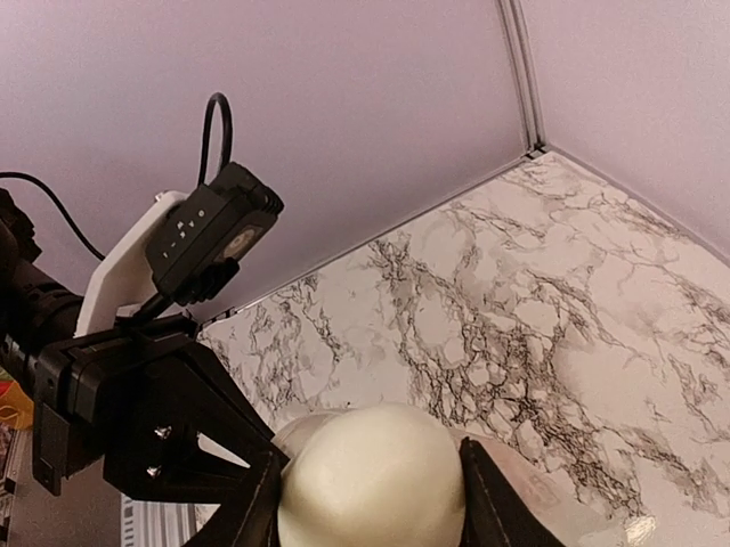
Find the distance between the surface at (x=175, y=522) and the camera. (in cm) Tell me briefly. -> Maybe 37.5 cm.
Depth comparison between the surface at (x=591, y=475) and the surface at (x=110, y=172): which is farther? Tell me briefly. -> The surface at (x=110, y=172) is farther.
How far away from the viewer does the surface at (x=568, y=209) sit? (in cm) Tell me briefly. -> Depth: 50.1 cm.
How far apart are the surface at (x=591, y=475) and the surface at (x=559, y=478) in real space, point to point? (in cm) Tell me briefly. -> It's about 3.0 cm.
